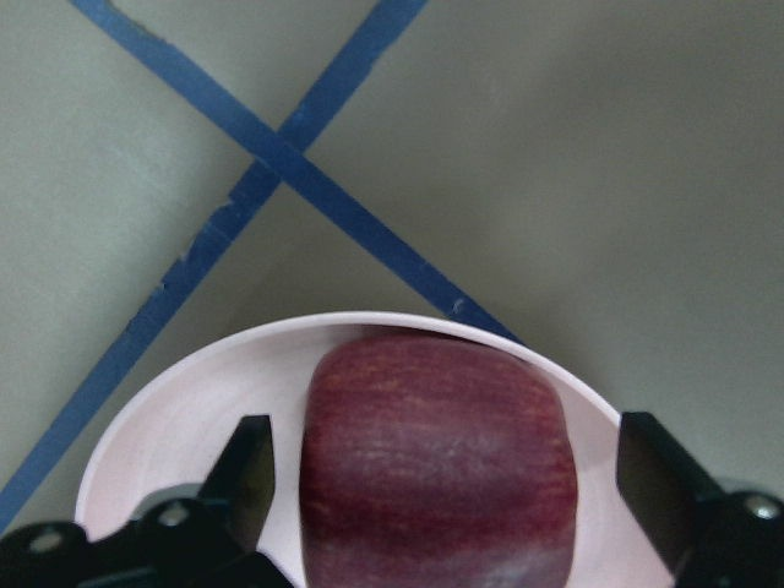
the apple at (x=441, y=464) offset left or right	0.1 inches to the left.
